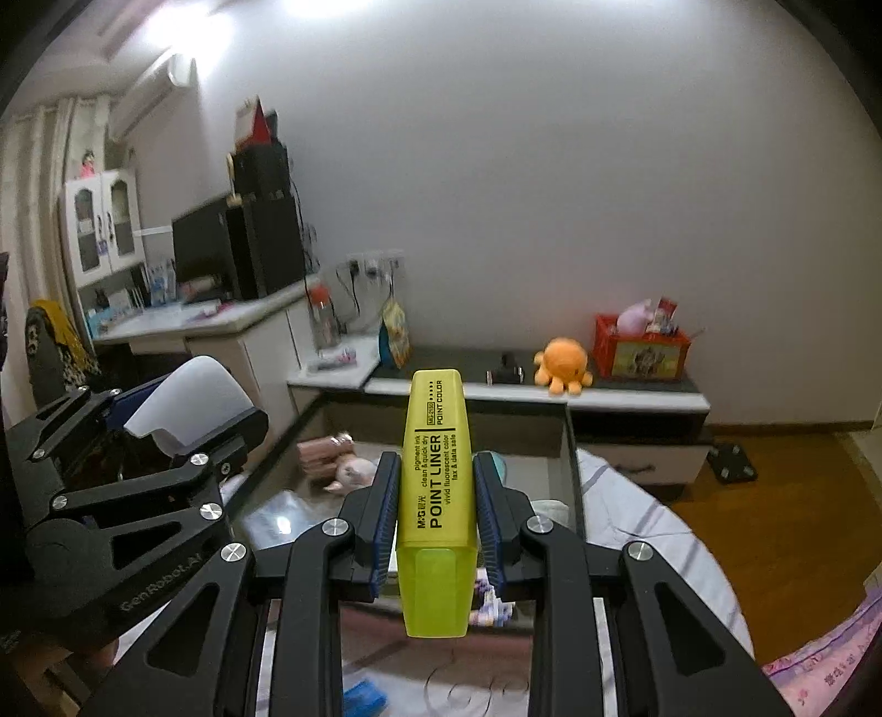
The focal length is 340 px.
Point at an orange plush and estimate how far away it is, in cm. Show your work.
Position in the image: (561, 364)
Edges: (563, 338), (563, 391)
Apparent size = 391 − 338 = 53 px
Actual size ≈ 16.1 cm
Distance = focal length × actual size / apparent size = 340 × 16.1 / 53 = 103.3 cm
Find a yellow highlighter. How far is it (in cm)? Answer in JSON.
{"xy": [436, 551], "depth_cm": 8.6}
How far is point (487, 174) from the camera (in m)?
0.993
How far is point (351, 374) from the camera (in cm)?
112.3
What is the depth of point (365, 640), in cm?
17.7
